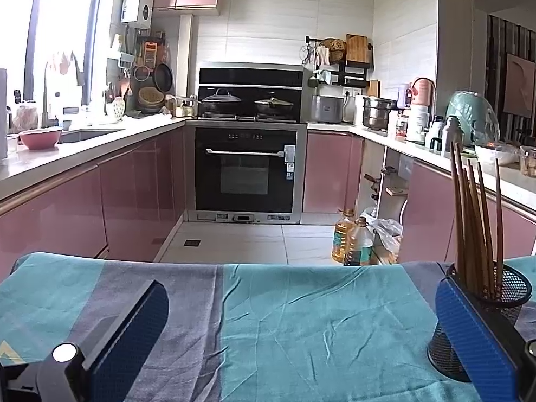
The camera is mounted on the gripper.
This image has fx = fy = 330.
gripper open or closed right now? open
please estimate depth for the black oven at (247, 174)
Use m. 2.36
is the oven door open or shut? shut
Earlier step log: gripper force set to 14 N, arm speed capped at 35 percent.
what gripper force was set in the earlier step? The gripper force was set to 14 N.
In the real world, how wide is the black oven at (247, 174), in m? 0.80
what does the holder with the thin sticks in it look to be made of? black metal mesh
